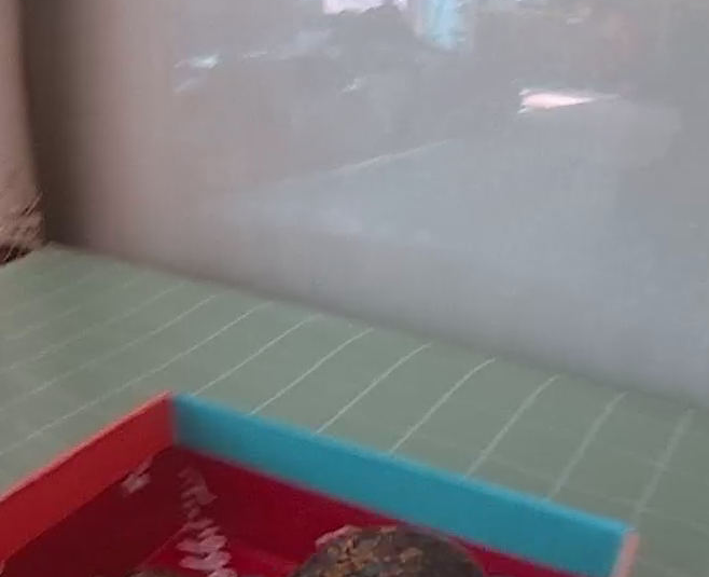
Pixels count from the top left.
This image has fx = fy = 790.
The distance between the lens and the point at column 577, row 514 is 211 millimeters.
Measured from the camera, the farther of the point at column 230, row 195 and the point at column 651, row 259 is the point at column 230, row 195.
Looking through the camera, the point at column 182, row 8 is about 548 millimeters away.
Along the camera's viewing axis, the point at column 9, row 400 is 385 millimeters out.
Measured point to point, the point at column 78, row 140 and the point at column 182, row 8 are 165 millimeters apart.
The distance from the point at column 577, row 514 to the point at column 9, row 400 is 297 millimeters.
